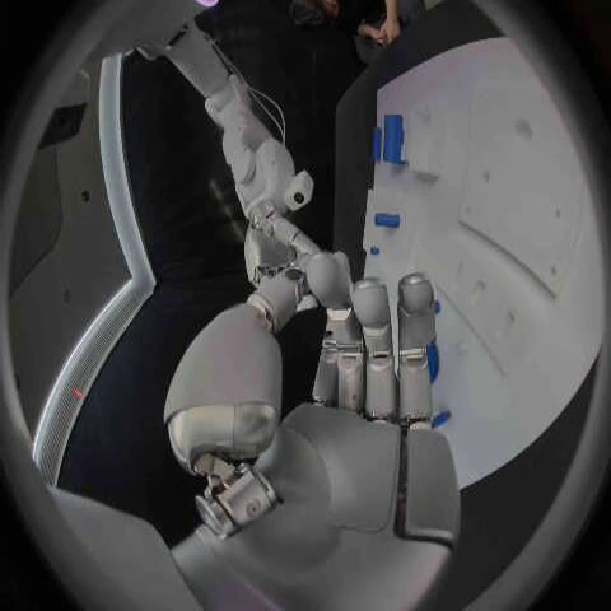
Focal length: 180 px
**Question:** As seen in the photo, which lies farther from the camera: the surface at (424,266) or the surface at (460,283)?
**Answer:** the surface at (424,266)

**Question:** From where the camera stands, is the surface at (158,308) or the surface at (169,267) closer?
**Answer:** the surface at (158,308)

**Question:** The surface at (393,292) — depth (cm)?
**Answer:** around 27.1 cm

**Question:** For this image, determine the depth of the surface at (458,285). Give it in cm.
**Answer:** around 13.7 cm

**Question:** I want to know how far the surface at (413,163) is from the camera. Give it in cm.
**Answer:** around 16.3 cm

